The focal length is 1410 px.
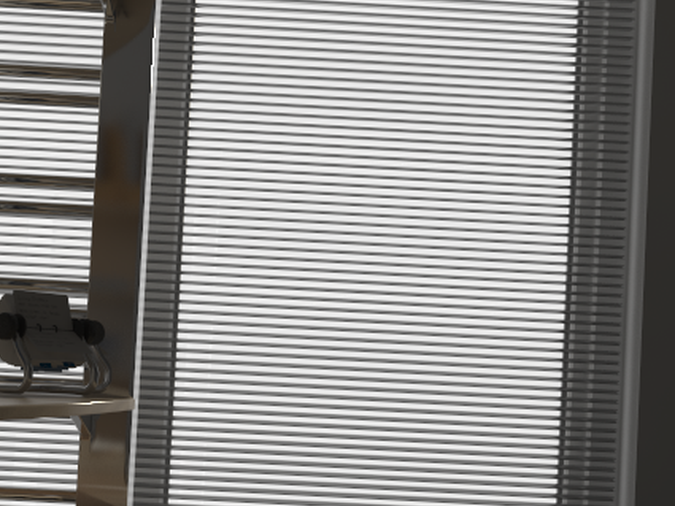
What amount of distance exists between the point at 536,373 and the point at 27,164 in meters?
1.18

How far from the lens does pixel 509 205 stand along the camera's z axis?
10.0ft

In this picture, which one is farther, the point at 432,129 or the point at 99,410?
the point at 432,129

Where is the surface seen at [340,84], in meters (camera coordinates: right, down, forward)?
(0.01, -0.36, 3.06)

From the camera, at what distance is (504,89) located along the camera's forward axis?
9.76 feet

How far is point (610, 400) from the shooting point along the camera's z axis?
9.54 ft

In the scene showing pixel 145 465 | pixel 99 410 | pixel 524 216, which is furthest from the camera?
pixel 524 216

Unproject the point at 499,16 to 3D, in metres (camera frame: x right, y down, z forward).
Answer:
(0.35, -0.51, 3.08)

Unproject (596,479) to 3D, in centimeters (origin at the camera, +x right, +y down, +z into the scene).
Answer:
(53, 47, 289)

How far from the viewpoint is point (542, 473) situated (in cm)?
290

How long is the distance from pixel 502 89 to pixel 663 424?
767 millimetres

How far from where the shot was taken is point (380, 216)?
2.91 metres

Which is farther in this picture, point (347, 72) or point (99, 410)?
point (347, 72)

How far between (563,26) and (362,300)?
2.35 ft

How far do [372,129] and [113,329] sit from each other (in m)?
1.10

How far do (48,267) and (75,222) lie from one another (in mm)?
167

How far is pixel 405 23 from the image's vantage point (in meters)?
3.08

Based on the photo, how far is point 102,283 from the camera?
1.97 meters

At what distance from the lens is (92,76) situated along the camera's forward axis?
2018 millimetres

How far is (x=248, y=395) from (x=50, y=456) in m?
0.44

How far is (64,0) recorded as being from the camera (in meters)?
2.03

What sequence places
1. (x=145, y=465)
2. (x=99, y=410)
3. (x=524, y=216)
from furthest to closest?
(x=524, y=216) → (x=145, y=465) → (x=99, y=410)
